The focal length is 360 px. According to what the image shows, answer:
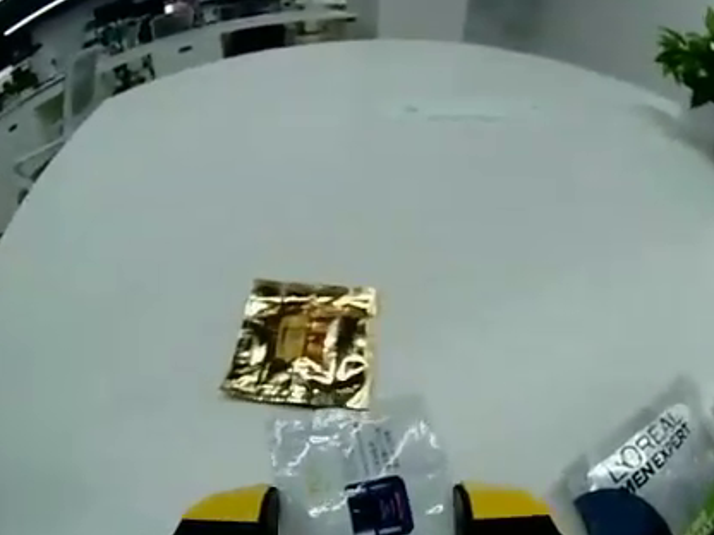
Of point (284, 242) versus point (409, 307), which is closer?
point (409, 307)

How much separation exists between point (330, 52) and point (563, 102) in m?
0.45

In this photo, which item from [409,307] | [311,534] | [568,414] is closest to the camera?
[311,534]

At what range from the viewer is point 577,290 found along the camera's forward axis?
183 millimetres

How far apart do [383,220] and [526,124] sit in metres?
0.28

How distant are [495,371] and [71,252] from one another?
0.979 ft

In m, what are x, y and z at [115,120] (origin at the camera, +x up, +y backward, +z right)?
(0.261, -0.465, -0.386)

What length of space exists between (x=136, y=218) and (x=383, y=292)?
0.649 ft

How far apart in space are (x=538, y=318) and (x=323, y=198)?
0.502 ft

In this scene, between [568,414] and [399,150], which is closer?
[568,414]

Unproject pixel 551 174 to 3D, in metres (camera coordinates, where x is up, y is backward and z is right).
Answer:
(0.090, -0.283, 0.170)

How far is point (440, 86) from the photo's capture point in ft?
1.51

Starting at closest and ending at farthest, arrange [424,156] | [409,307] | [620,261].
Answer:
1. [409,307]
2. [620,261]
3. [424,156]

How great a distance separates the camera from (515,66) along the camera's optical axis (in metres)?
0.69

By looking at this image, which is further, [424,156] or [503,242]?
[424,156]

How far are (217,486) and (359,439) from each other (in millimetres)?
59

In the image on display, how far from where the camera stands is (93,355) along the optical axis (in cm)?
15.3

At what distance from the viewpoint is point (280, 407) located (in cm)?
13.6

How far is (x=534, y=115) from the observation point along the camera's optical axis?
40.4 centimetres

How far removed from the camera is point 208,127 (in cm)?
36.1

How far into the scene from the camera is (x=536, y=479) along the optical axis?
0.362 feet

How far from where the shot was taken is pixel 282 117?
0.36 m

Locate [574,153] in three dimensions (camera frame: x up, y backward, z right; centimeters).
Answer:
(13.3, -32.7, 22.8)
